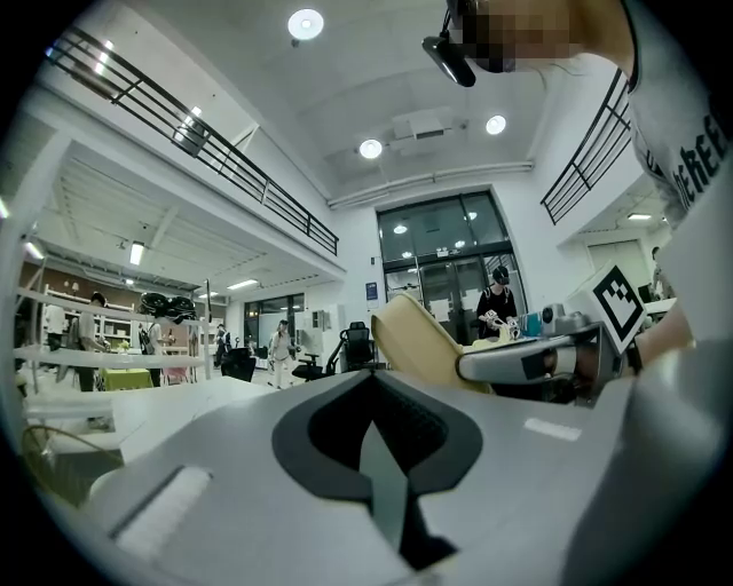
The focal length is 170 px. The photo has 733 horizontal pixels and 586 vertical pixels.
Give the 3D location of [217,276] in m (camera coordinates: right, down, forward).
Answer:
(-3.946, -0.313, 3.623)

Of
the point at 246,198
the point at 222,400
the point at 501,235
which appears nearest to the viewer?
the point at 222,400

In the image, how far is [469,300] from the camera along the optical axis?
390.0cm

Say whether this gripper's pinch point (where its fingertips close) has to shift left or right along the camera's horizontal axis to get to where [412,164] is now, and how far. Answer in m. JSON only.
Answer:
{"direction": "right", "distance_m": 1.208}

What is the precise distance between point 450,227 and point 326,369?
4.485 meters

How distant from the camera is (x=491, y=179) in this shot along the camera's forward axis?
12.669 ft

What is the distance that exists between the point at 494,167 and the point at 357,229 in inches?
168.44

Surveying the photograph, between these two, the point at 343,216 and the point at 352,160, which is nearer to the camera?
the point at 352,160

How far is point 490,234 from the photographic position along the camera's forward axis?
401.7cm

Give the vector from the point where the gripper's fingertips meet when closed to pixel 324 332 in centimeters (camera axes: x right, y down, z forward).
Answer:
(-107.9, 99.2, 385.5)

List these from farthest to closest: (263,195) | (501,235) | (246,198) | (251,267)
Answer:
(501,235) > (251,267) > (263,195) > (246,198)

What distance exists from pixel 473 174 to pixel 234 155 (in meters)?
5.479

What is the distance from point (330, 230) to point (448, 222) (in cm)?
333.2

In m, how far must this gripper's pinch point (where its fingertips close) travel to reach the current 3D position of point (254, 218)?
2.718

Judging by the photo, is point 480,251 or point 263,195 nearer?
point 263,195

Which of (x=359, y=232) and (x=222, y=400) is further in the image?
(x=359, y=232)

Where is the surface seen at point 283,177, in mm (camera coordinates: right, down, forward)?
(-1820, -2334, 3069)

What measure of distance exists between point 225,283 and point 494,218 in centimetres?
780.5

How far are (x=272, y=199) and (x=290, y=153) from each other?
4.993ft

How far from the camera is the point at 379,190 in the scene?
4401mm

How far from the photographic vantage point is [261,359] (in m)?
5.076

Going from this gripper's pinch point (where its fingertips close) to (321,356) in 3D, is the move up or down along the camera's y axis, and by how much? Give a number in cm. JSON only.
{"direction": "down", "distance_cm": 158.9}

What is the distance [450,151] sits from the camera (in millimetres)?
3752

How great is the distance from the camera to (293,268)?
162.20 inches

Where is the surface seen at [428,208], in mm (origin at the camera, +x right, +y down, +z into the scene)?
(1702, -2307, 4615)

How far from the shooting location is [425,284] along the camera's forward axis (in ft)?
13.974

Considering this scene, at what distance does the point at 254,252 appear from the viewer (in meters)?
3.027
